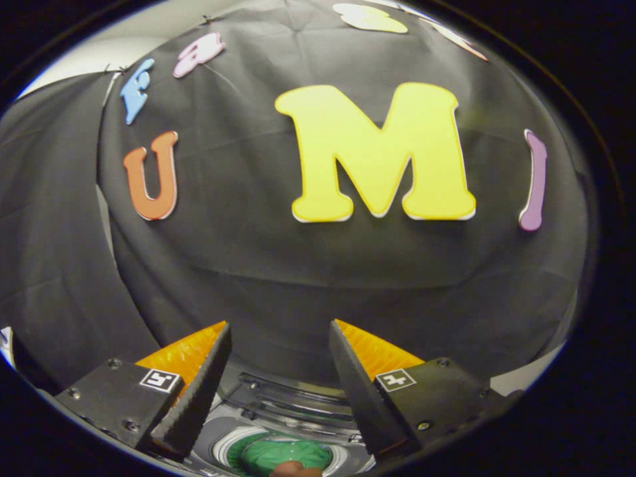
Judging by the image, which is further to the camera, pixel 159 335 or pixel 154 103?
pixel 159 335

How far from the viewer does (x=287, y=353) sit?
1.969 ft

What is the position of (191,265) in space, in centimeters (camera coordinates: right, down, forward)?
(-38.3, 9.8, 56.7)

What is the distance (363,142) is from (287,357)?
0.725 meters

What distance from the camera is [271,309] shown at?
0.542 meters

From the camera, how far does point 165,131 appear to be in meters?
0.439

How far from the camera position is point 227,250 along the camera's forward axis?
20.07 inches

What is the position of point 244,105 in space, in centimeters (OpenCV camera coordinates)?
(-14.9, -35.0, 37.0)

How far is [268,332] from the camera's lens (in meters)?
0.586

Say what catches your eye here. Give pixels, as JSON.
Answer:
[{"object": "washing machine", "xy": [277, 424]}]

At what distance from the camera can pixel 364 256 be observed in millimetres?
424

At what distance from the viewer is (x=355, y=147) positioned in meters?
0.351

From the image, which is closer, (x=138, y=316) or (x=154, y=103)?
(x=154, y=103)

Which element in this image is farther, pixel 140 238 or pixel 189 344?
pixel 140 238

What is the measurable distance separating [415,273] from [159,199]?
72.5 centimetres

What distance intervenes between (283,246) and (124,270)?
0.724 m

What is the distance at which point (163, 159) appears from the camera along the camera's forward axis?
46.5 centimetres

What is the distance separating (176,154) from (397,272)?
0.660 meters
